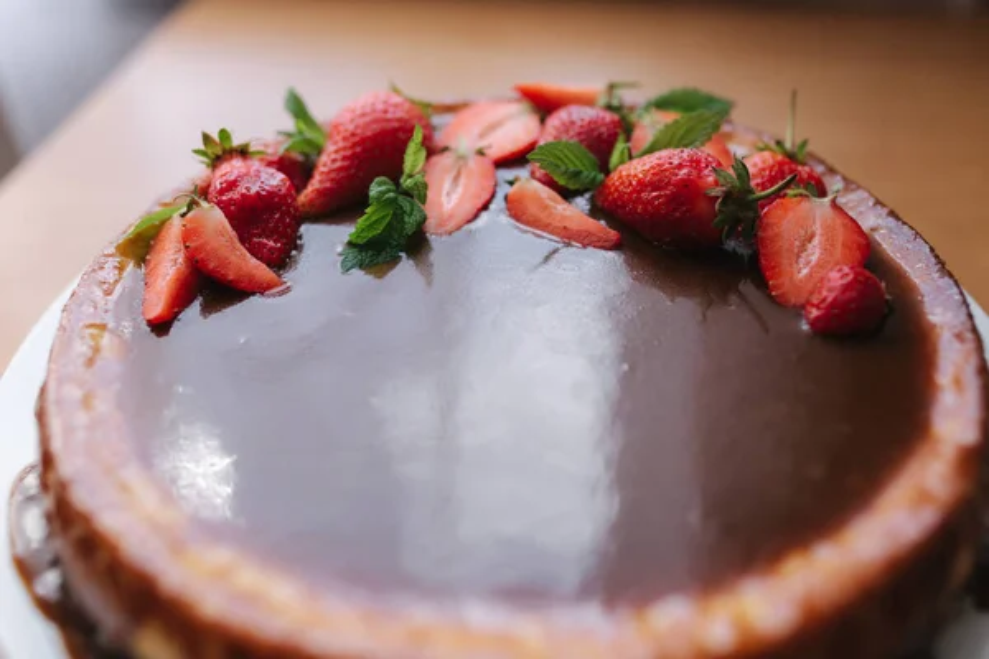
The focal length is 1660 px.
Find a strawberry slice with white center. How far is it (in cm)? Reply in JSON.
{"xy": [557, 216], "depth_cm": 42.7}
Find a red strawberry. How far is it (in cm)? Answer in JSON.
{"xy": [361, 150], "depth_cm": 43.1}
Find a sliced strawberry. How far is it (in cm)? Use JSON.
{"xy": [806, 246], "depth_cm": 40.5}
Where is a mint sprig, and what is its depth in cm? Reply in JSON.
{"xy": [389, 213], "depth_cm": 41.9}
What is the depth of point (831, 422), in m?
0.368
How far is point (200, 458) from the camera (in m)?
0.365
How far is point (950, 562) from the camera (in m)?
0.351
